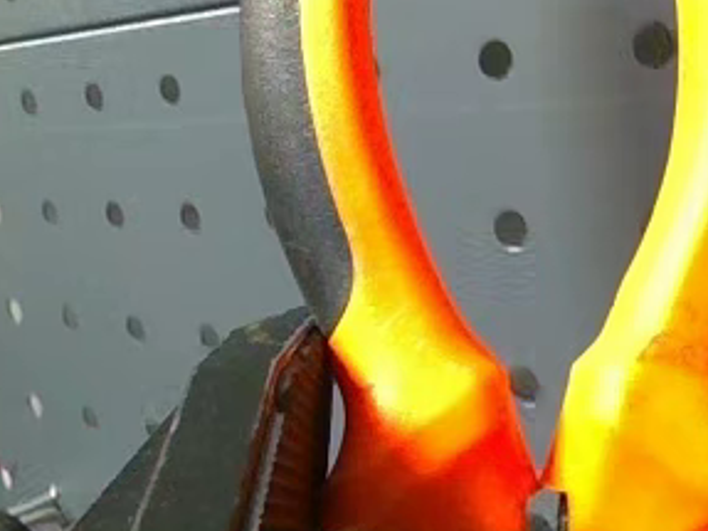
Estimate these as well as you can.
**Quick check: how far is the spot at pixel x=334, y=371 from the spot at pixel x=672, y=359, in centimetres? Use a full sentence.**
A straight line from the spot at pixel x=334, y=371 to the spot at pixel x=672, y=359 would be 2.9 centimetres long.

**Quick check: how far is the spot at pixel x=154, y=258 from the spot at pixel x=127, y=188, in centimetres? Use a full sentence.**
A straight line from the spot at pixel x=154, y=258 to the spot at pixel x=127, y=188 would be 1.5 centimetres long.

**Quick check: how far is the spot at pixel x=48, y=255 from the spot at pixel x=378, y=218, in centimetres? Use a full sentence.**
A straight line from the spot at pixel x=48, y=255 to the spot at pixel x=378, y=218 would be 16.3 centimetres long.

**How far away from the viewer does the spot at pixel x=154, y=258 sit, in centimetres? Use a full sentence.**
Along the camera's viewing axis, the spot at pixel x=154, y=258 is 20.7 centimetres out.

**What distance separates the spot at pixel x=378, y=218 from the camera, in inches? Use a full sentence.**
The spot at pixel x=378, y=218 appears at a camera distance of 3.3 inches.

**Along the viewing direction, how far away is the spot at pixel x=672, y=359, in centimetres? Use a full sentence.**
The camera is separated from the spot at pixel x=672, y=359 by 8.0 centimetres.

